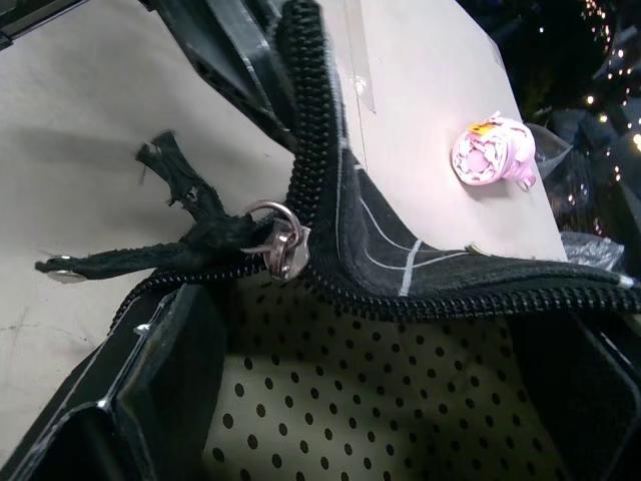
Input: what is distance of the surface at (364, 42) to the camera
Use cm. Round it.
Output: 33cm
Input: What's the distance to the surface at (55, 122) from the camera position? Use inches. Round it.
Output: 6in
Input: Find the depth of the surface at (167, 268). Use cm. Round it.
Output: 7cm
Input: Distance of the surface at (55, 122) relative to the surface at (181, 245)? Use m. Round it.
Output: 0.11m
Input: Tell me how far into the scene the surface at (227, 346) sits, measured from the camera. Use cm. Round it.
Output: 9cm
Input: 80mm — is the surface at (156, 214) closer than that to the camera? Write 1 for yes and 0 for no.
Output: 0
